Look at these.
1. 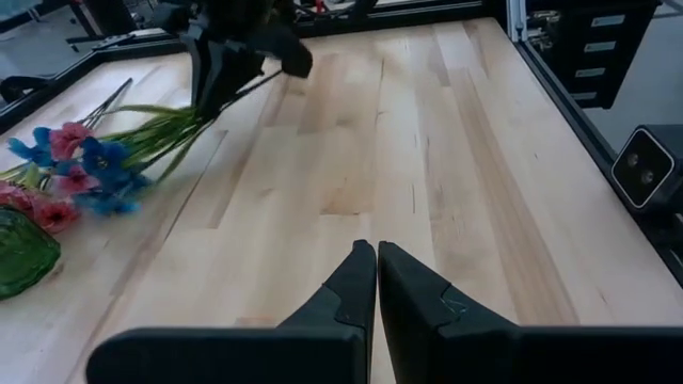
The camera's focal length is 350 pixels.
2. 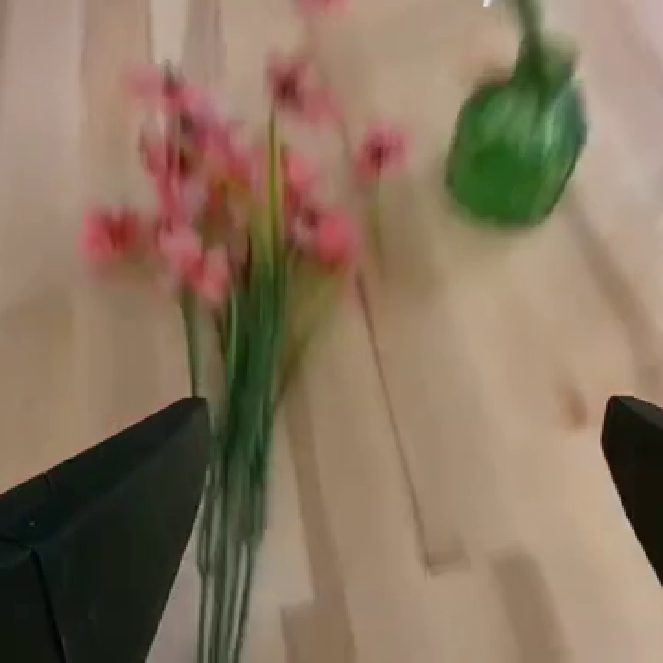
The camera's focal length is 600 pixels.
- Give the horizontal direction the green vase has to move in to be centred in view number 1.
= right
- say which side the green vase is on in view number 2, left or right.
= right
